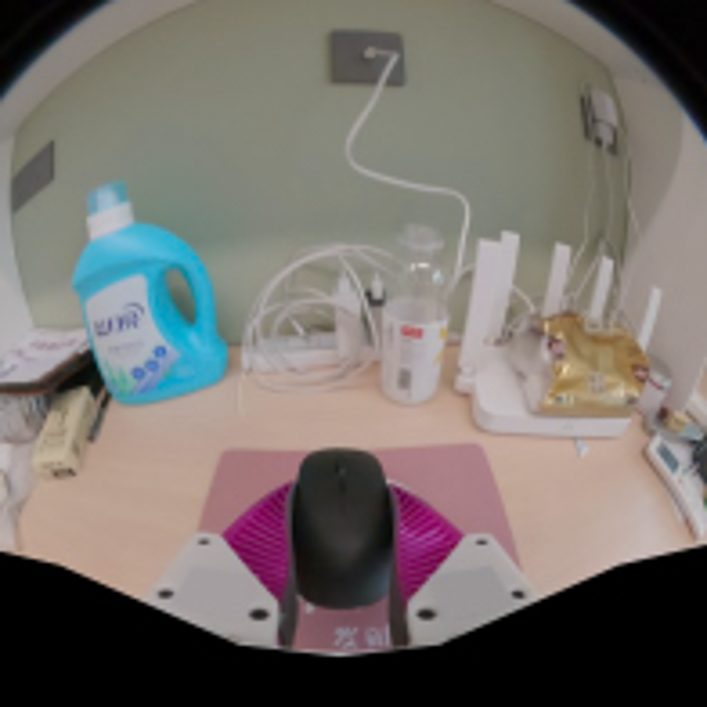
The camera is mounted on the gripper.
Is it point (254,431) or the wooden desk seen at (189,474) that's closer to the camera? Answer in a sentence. Of point (254,431) and the wooden desk seen at (189,474), the one in front from the camera's view is the wooden desk seen at (189,474).
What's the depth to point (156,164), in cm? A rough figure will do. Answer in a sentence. Point (156,164) has a depth from the camera of 30 centimeters.
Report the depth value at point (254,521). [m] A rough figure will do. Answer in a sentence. Along the camera's viewing axis, point (254,521) is 0.11 meters out.
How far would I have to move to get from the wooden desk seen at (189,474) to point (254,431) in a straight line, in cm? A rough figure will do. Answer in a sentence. A straight line from the wooden desk seen at (189,474) to point (254,431) would be 8 centimeters long.
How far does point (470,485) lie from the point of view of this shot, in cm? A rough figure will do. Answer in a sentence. The range from the camera to point (470,485) is 25 centimeters.
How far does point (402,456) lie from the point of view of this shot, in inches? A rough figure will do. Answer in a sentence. The distance from the camera to point (402,456) is 11 inches.
